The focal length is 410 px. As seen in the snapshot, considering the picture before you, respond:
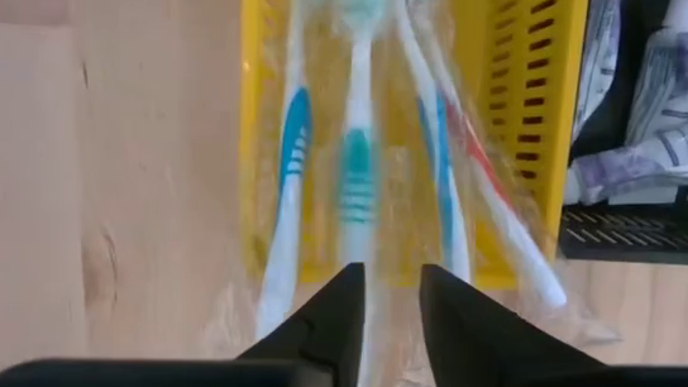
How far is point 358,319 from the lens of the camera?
8.0 centimetres

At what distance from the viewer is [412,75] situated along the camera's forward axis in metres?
0.147

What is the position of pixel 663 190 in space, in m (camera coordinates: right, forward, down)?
(0.154, 0.190, -0.002)

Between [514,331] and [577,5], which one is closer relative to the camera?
[514,331]

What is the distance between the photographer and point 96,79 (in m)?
0.187

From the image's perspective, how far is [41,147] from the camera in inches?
7.49

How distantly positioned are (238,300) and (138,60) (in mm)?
119

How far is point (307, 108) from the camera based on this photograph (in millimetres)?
145

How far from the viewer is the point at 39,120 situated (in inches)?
7.43

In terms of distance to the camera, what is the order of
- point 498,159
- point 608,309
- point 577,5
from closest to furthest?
1. point 577,5
2. point 498,159
3. point 608,309

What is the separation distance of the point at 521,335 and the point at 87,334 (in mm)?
212

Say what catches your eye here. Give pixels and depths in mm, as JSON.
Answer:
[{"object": "wrapped toothbrushes", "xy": [357, 168], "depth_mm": 141}, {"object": "yellow basket", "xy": [550, 92], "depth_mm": 146}, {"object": "counter", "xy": [99, 168], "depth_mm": 193}]

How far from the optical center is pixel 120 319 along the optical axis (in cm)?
20.2

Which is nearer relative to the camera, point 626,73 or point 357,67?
point 357,67

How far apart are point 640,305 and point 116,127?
0.920 ft

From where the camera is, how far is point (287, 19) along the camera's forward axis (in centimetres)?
15.0

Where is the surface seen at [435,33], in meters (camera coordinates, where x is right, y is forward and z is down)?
(0.034, 0.150, -0.058)

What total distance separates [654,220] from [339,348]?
0.629 feet
